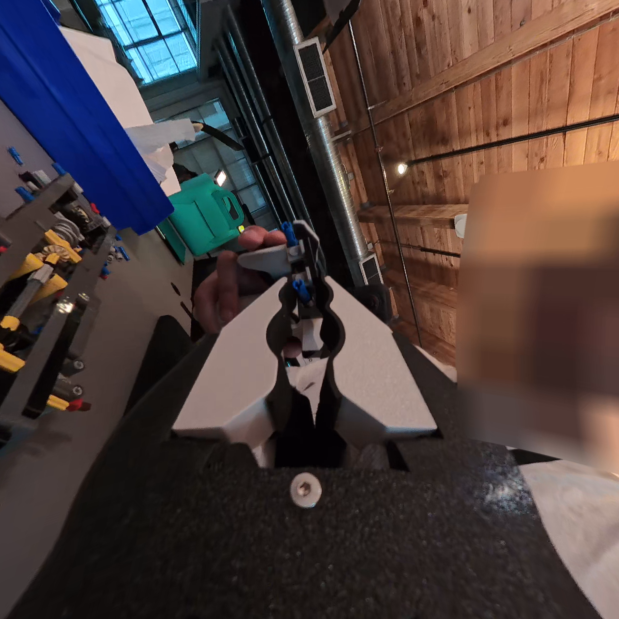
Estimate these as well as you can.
[INFO] pixel [186, 386] depth estimate: 75 mm
[INFO] depth offset pixel [355, 30] relative to pixel [109, 265]: 2722 mm
[INFO] depth to pixel [578, 527]: 229 mm
[INFO] point-to-point distance pixel [373, 174]–pixel [578, 527]: 4574 mm
